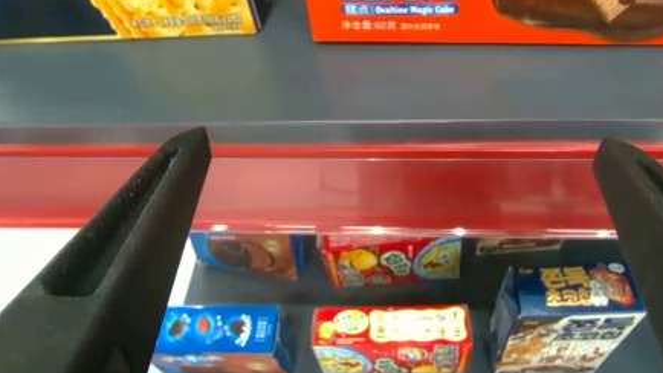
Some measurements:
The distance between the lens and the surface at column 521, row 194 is 200 mm.
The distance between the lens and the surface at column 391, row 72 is 219 mm.
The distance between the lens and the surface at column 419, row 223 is 211 mm.
